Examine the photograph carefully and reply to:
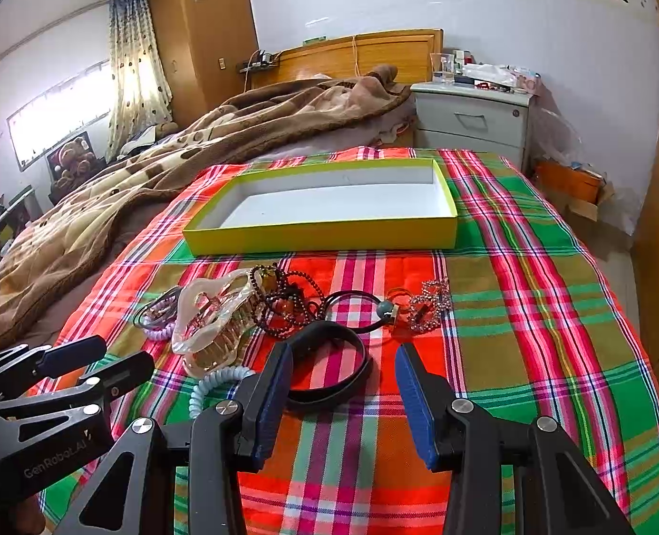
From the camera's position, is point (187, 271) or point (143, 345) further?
point (187, 271)

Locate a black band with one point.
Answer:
[339, 367]

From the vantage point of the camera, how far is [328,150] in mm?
730

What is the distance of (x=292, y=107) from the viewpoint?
1.11 metres

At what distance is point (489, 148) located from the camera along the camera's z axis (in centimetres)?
79.4

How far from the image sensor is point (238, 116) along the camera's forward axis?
123.3 centimetres

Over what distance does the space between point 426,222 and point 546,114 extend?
1.07m

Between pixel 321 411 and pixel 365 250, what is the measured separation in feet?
0.51

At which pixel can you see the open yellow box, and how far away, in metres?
(325, 234), 0.264 metres

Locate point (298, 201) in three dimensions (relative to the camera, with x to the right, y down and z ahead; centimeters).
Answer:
(-3.9, -8.5, 36.7)

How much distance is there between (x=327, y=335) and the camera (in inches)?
7.58

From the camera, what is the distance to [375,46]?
1.16 metres

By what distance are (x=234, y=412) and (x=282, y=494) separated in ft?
0.29

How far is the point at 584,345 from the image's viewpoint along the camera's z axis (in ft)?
0.48

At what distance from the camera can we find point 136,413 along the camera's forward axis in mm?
160

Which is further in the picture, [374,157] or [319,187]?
[374,157]

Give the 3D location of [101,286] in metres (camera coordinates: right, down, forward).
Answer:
(-0.299, 0.021, 0.296)

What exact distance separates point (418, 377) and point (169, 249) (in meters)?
0.35

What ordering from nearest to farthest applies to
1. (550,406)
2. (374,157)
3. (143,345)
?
(550,406) → (143,345) → (374,157)
